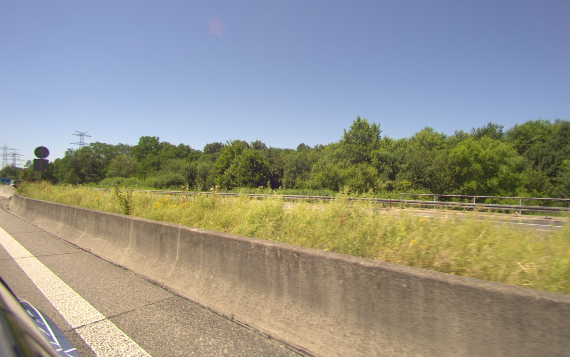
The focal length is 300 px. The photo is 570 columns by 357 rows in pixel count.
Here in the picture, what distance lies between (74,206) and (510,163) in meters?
41.5

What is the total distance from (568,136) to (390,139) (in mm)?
30118

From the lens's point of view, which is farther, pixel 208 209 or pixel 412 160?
pixel 412 160

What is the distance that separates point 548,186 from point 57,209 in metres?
52.7

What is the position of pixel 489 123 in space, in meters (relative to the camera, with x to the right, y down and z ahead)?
(41.29, -10.30, 58.69)

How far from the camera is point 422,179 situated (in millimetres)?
36056

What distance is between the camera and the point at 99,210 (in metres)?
7.68

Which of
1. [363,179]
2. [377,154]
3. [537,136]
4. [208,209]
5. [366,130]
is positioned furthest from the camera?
[537,136]

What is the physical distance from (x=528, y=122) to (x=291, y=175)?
4390 cm

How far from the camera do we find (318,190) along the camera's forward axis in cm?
3458

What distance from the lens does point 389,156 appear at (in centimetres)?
3974

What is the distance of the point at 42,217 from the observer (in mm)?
9660

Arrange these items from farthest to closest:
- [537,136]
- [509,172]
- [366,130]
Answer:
[537,136]
[366,130]
[509,172]

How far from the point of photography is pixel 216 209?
7.84m

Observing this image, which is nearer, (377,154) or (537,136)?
(377,154)

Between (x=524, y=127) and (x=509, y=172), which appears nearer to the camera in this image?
(x=509, y=172)

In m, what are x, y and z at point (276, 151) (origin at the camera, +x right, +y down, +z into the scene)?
(-0.82, -5.49, 65.00)

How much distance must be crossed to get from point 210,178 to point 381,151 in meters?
36.9

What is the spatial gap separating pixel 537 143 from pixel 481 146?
23290 mm

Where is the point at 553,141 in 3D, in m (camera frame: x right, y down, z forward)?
(43.50, -5.58, 47.21)

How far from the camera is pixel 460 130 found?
203 ft

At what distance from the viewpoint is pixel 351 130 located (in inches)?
1933

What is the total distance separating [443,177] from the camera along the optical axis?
3500 centimetres
